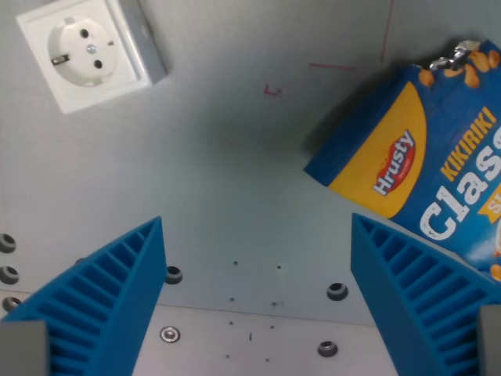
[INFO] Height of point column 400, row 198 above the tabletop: 0.033 m.
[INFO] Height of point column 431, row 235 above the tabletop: 0.029 m.
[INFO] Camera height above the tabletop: 0.338 m.
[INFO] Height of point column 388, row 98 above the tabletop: 0.032 m.
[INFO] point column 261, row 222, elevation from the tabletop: 0.000 m.
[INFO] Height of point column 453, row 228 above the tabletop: 0.031 m.
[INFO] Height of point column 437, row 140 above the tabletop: 0.032 m.
